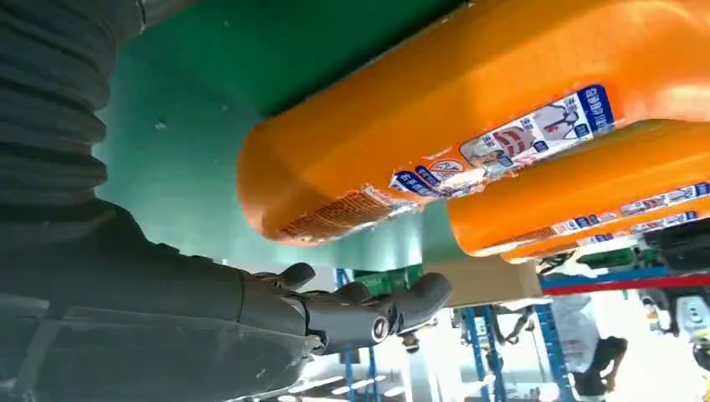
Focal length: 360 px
### how far away is point (192, 95) from the camera in this shot
Measure in millimetres.
186 mm

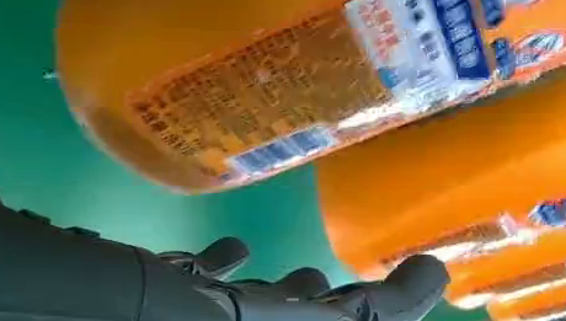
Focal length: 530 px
### how far away is point (128, 185) from the camera in this shot
Measure in millimetres.
309 mm

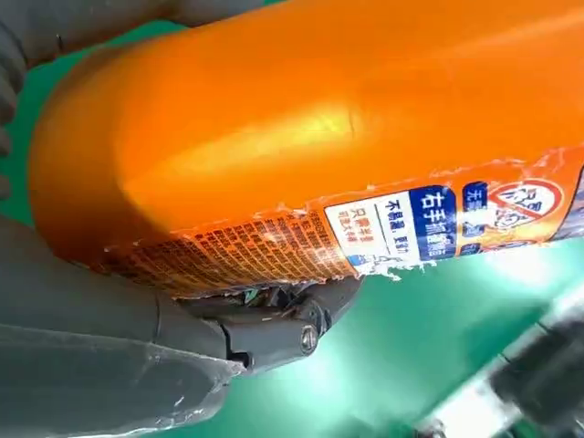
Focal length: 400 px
### how far away is point (249, 420) from the camera in this shot
Measure in millimetres.
398 mm

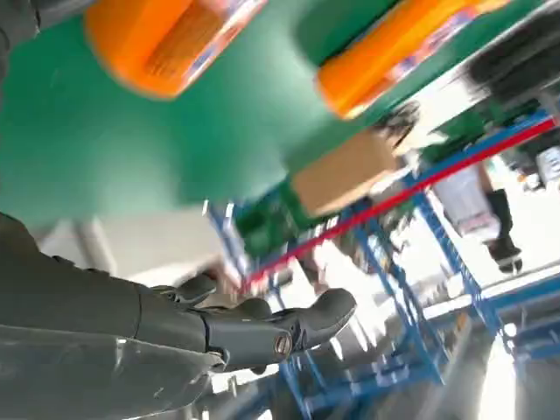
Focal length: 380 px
### how far away is point (496, 70) from the camera in this shot
Measure in millimetres.
744 mm

